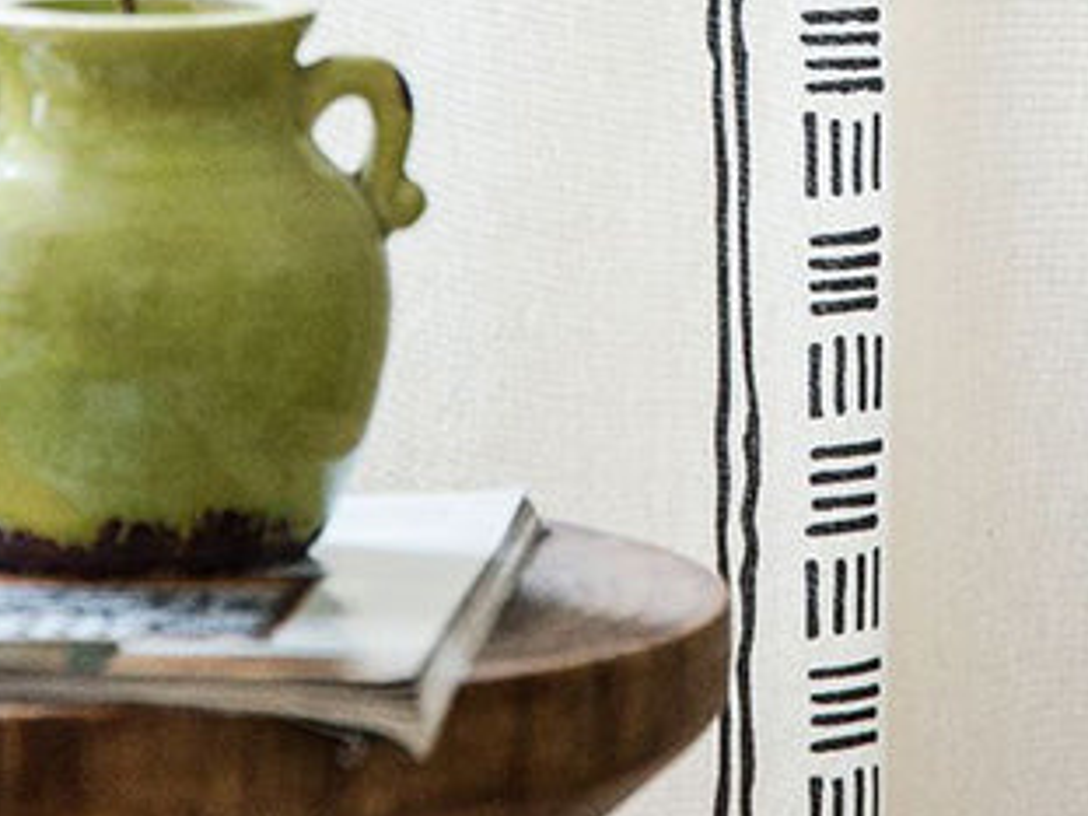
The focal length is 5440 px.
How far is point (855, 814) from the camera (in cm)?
180.9
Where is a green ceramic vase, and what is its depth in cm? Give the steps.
Position in the image: (141, 281)
Edge pixels: (141, 8), (141, 569)
Size in the image = 569 - 8 = 561 px
True size ~ 15.2 cm
Depth = focal length * true size / size in the image = 5440 * 15.2 / 561 = 147.4 cm
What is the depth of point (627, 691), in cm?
145.2
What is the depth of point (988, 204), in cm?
183.0
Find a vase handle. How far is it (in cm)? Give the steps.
Position in the image: (386, 131)
Edge pixels: (337, 61), (411, 222)
Size in the image = sqrt((411 - 337)**2 + (222 - 61)**2) = 177 px
True size ~ 5.0 cm
Depth = focal length * true size / size in the image = 5440 * 5.0 / 177 = 153.7 cm
